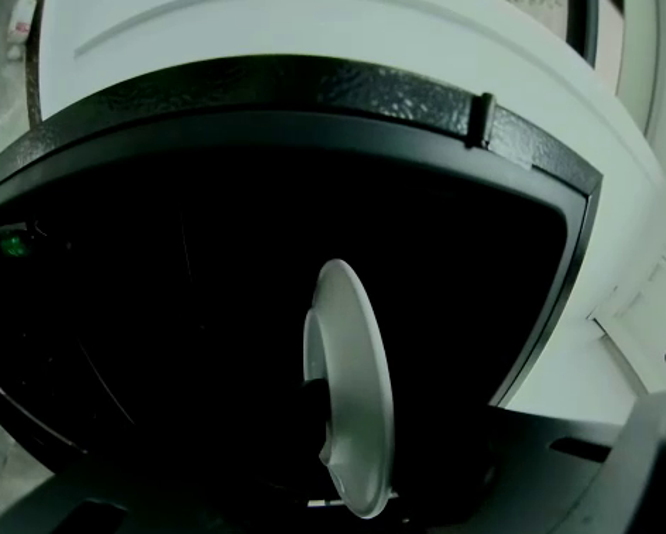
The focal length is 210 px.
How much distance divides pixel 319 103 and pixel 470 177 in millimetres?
61

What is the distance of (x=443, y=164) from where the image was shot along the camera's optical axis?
6.8cm

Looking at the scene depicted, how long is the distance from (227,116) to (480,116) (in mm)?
87

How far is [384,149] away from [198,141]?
0.061m

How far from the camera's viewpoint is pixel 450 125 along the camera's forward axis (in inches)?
2.41

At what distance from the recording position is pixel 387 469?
5.8cm

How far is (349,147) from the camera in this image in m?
0.064

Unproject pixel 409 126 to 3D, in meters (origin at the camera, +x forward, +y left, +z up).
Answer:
(0.062, -0.025, 0.047)

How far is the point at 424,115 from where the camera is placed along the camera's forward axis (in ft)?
0.196

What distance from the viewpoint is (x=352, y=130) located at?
0.062 m

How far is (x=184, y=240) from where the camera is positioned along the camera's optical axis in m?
0.298

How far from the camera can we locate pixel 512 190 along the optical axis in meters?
0.072

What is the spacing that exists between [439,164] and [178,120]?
9.1cm

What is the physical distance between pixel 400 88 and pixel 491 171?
0.155 ft

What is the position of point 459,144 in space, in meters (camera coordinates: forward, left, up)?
(0.064, -0.045, 0.045)

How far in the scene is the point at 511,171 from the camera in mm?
67

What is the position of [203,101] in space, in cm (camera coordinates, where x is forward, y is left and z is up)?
(5.3, 4.1, 5.3)

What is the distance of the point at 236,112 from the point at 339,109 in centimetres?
3.2
